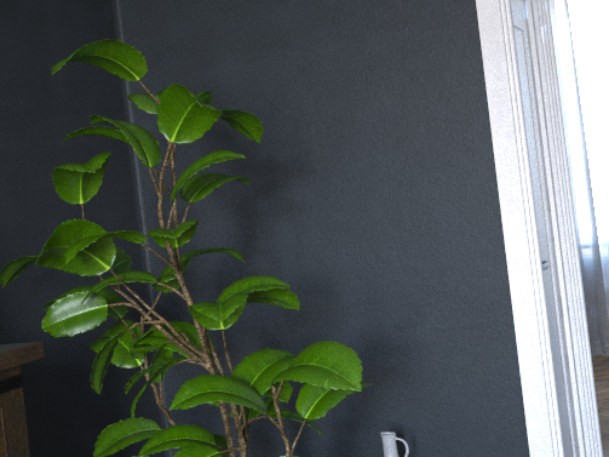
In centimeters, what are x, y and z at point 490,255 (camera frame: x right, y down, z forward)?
(62, 9, 357)

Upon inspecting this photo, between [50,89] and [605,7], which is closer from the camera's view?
[50,89]

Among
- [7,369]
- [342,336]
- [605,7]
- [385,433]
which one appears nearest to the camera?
[7,369]

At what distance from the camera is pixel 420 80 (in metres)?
3.61

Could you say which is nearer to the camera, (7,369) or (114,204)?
(7,369)

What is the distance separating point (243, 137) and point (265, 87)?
0.65ft

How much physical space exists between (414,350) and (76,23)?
5.37 ft

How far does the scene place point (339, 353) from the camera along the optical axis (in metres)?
2.44

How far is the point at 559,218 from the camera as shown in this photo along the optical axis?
4.36m

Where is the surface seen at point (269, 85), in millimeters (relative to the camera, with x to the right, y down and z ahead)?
(-125, -510, 3816)

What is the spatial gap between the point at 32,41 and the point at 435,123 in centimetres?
136

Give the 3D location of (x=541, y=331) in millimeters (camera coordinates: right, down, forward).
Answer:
(776, 336, 3503)

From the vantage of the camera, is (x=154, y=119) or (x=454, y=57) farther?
(x=154, y=119)

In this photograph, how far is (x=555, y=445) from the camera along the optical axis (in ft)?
11.5

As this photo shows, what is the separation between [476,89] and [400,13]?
0.37 metres

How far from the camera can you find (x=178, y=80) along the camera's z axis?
3.95 metres

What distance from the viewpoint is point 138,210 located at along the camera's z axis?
4038 millimetres

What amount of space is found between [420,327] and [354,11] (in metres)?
1.11

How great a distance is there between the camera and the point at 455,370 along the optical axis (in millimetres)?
3644

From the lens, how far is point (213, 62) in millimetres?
3889

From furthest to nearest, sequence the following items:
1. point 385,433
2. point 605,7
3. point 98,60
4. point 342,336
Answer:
1. point 605,7
2. point 342,336
3. point 385,433
4. point 98,60

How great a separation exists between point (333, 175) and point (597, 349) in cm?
483

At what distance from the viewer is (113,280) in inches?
112
